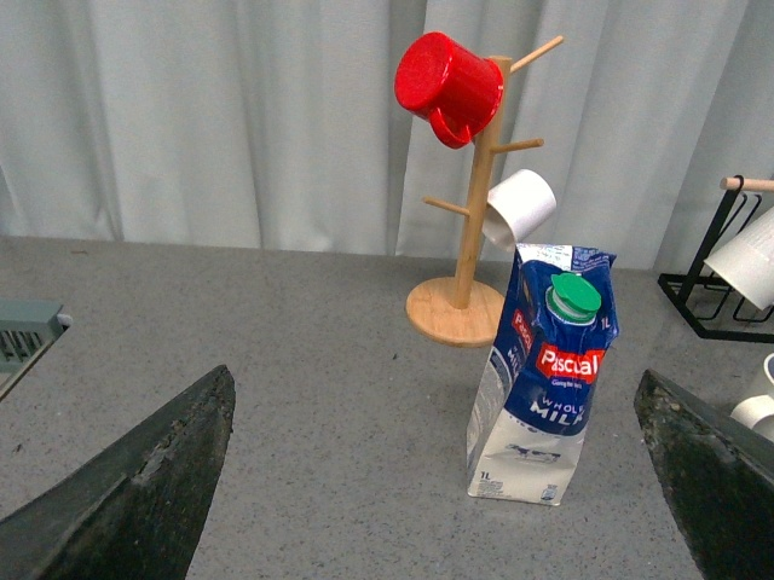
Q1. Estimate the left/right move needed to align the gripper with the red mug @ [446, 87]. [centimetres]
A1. right by 3.9

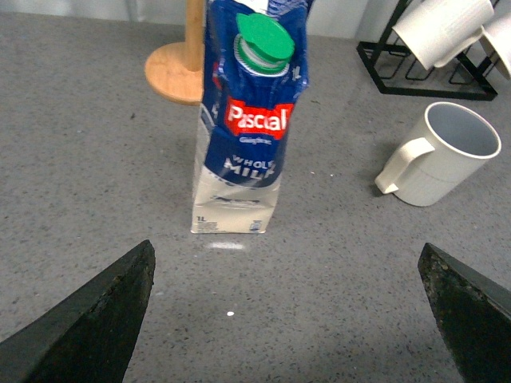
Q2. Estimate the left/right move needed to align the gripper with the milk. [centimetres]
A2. left by 1.4

